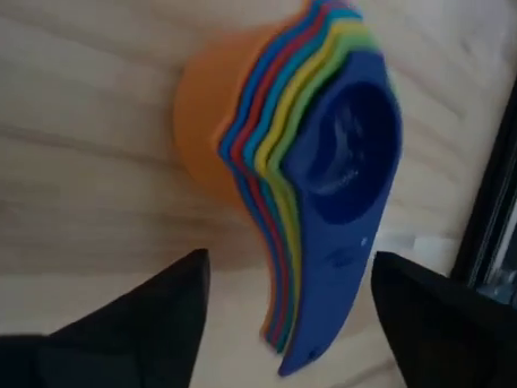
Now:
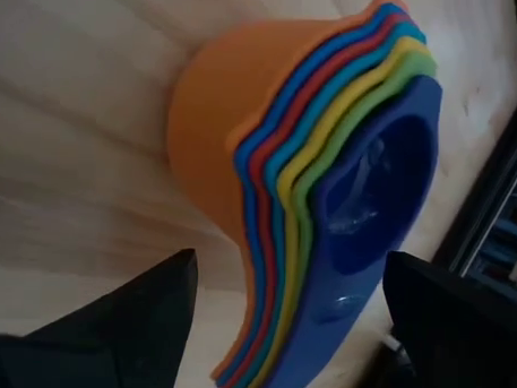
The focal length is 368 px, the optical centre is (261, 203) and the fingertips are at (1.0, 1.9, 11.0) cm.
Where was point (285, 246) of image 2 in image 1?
[279, 214]
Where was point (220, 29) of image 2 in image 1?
[196, 49]
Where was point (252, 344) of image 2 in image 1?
[281, 301]
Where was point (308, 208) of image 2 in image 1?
[285, 179]
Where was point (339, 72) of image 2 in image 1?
[286, 65]
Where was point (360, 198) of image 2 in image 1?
[345, 161]
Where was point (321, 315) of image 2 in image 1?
[328, 264]
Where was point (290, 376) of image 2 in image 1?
[317, 322]
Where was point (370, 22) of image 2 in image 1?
[303, 18]
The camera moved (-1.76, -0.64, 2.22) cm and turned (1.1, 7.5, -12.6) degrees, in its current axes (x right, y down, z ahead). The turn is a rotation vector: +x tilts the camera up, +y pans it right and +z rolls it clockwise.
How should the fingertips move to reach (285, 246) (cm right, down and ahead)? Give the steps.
In image 1: (279, 214)
Lens distortion: small
Corrected for the turn = (279, 214) rotated by (-1.1, -7.5, 12.6) degrees = (228, 219)
Shift in x = 228 - 285 = -57 px
Pixels from centre = 228 - 261 = -33 px
Depth = (focal length * move right - pixels from centre * move ahead) / shift = (368 * (-1.76) - (-33) * 2.22) / (-57) = (-647.68 - (-73.26)) / (-57) = -574.42 / (-57) = 10.1 cm
Right of the camera = (x - centre x) * depth / focal length = (285 - 261) * 10.1 / 368 = 0.7 cm
Down from the camera = (y - centre y) * depth / focal length = (246 - 203) * 10.1 / 368 = 1.2 cm
From the fingertips = (right, down, depth) - fingertips = (0.7, 1.2, 10.1) - (1.0, 1.9, 11.0) = (-0.3, -0.7, -0.9) cm
Between the fingers? yes
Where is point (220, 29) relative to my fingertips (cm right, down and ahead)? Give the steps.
In image 1: (196, 49)
Lens distortion: small
Corrected for the turn = (196, 49) rotated by (-1.1, -7.5, 12.6) degrees = (182, 37)
Shift in x = 182 - 220 = -38 px
Pixels from centre = 182 - 261 = -79 px
Depth = (focal length * move right - pixels from centre * move ahead) / shift = (368 * (-1.76) - (-79) * 2.22) / (-38) = (-647.68 - (-175.38)) / (-38) = -472.3 / (-38) = 12.4 cm
Right of the camera = (x - centre x) * depth / focal length = (220 - 261) * 12.4 / 368 = -1.4 cm
Down from the camera = (y - centre y) * depth / focal length = (29 - 203) * 12.4 / 368 = -5.9 cm
From the fingertips = (right, down, depth) - fingertips = (-1.4, -5.9, 12.4) - (1.0, 1.9, 11.0) = (-2.4, -7.8, 1.4) cm
Between the fingers? no
